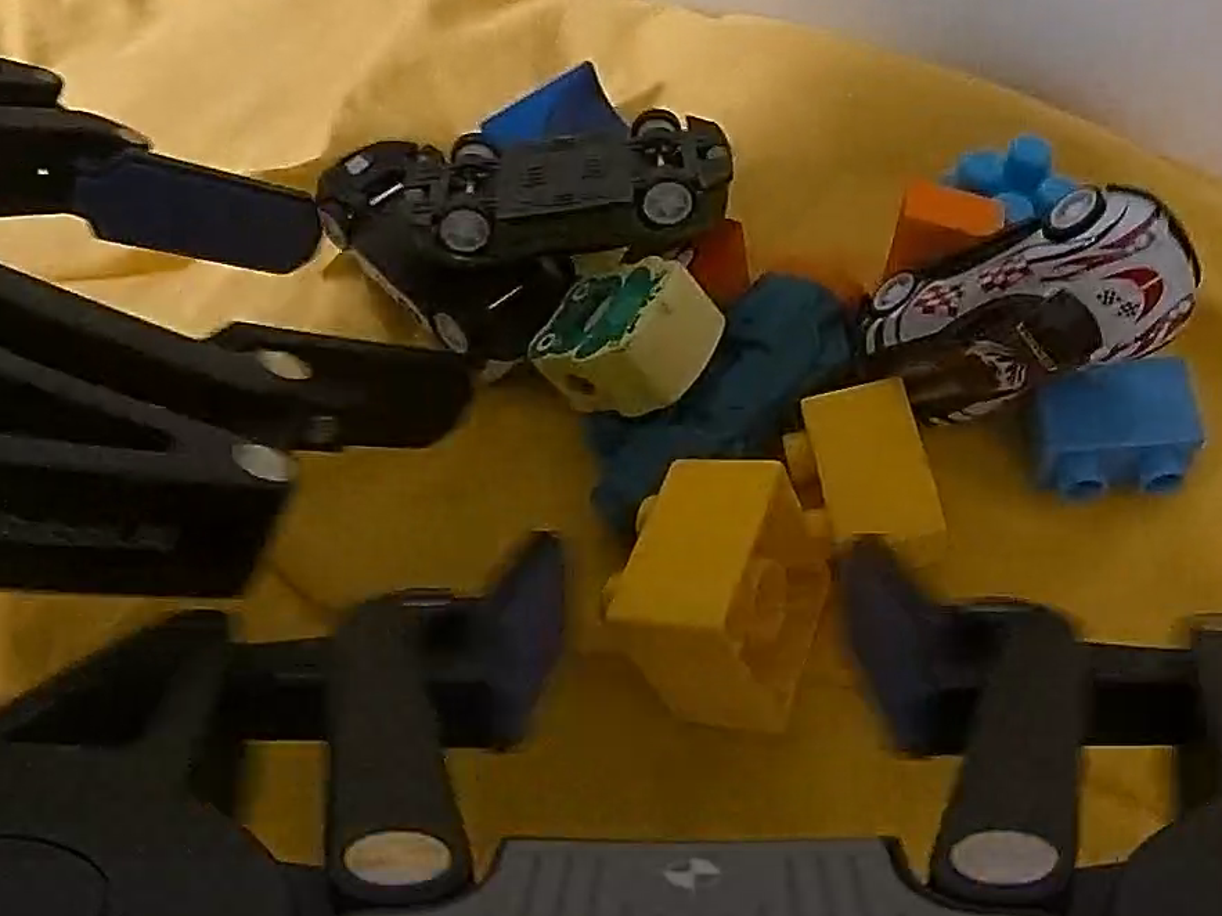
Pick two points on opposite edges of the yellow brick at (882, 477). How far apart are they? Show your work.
True size ≈ 2.0 cm
Edges: (820, 493), (927, 466)
Size in the image = sqrt((927 - 820)^2 + (493 - 466)^2) = 110 px
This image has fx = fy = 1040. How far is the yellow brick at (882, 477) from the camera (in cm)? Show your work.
Distance from the camera = focal length * true size / size in the image = 1040 * 2.0 / 110 = 18.9 cm
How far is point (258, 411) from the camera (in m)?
0.133
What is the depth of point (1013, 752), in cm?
6.9
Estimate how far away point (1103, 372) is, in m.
0.186
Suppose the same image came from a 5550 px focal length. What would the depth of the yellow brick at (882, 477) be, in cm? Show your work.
Distance from the camera = focal length * true size / size in the image = 5550 * 2.0 / 110 = 100.9 cm
